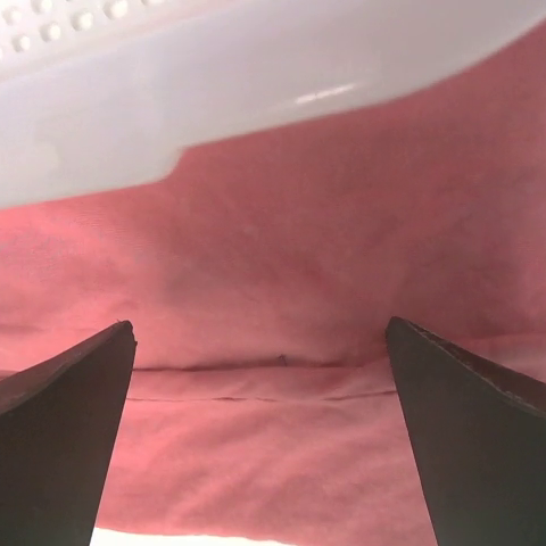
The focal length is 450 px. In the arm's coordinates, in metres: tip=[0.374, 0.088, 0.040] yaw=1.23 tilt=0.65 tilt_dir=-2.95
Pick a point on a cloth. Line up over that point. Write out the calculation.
Cloth: at (458, 207)
Going straight down, the gripper lands at: (290, 296)
Gap right in the image: about 0.058 m
Gap up in the image: about 0.040 m
Image right, in the arm's axes = (cos(yaw), sin(yaw)) = (cos(1.23), sin(1.23)) = (0.334, 0.942)
Image up, in the arm's axes = (-sin(yaw), cos(yaw)) = (-0.942, 0.334)
Move = gap right * image right + gap up * image up = 0.058 * (0.334, 0.942) + 0.040 * (-0.942, 0.334) = (-0.018, 0.068) m
Target = tip + move = (0.374, 0.088) + (-0.018, 0.068) = (0.356, 0.156) m
Length of the move = sqrt((-0.018)^2 + 0.068^2) = 0.070 m
Lined up already (within 0.02 m)? 0.070 >= 0.02, so no
